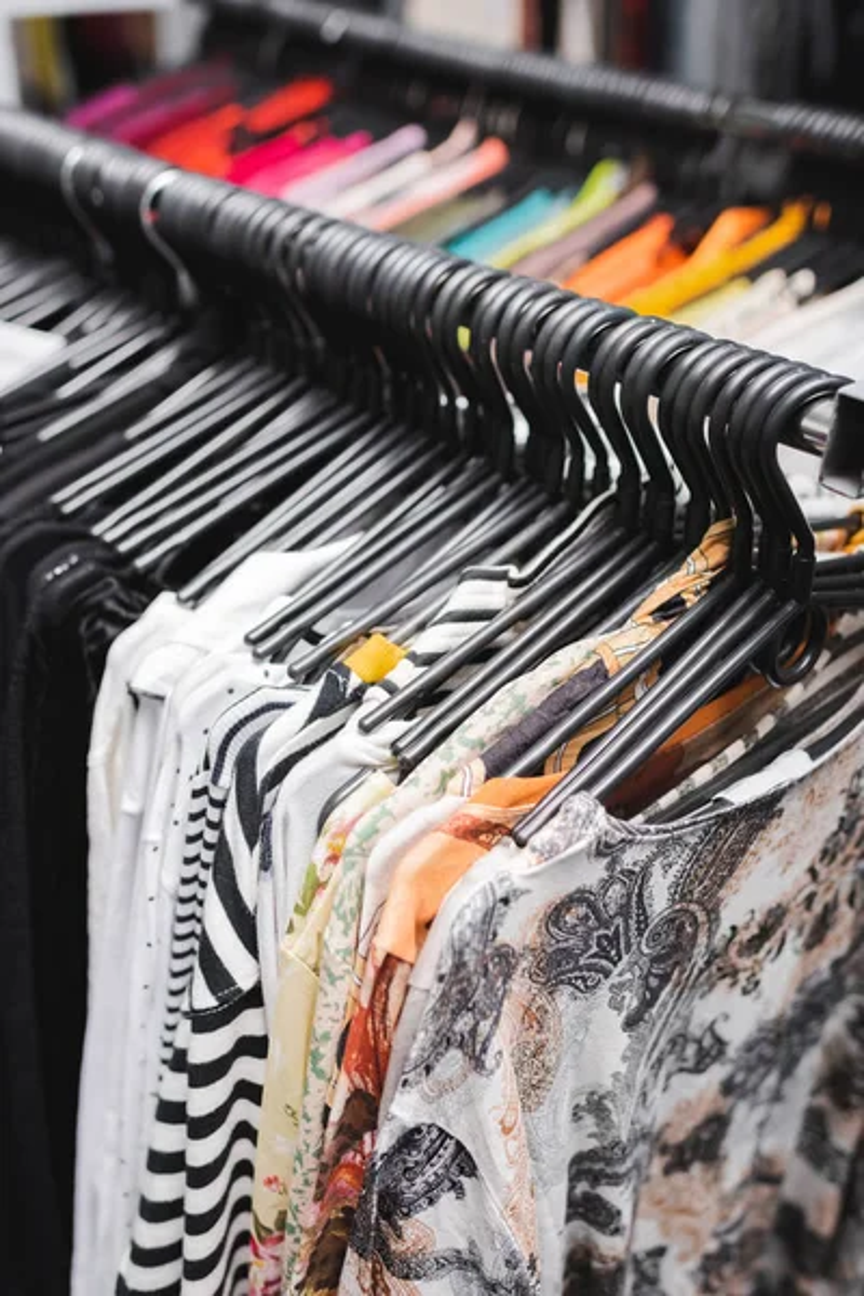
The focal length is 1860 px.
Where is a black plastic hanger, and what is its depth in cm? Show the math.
Location: (731, 629)
Edges: (528, 841), (839, 383)
Span in pixels = √((839 - 528)² + (841 - 383)²) = 554 px
Real span ≈ 26.9 cm
Depth = focal length · real span / span in pixels = 1860 · 26.9 / 554 = 90.3 cm
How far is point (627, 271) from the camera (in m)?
1.311
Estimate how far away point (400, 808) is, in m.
0.871
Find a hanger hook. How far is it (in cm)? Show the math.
Location: (158, 240)
Edges: (150, 180), (189, 309)
Span in pixels = √((189 - 150)² + (309 - 180)²) = 135 px
Real span ≈ 8.9 cm
Depth = focal length · real span / span in pixels = 1860 · 8.9 / 135 = 122.6 cm
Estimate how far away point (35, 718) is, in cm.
103.4
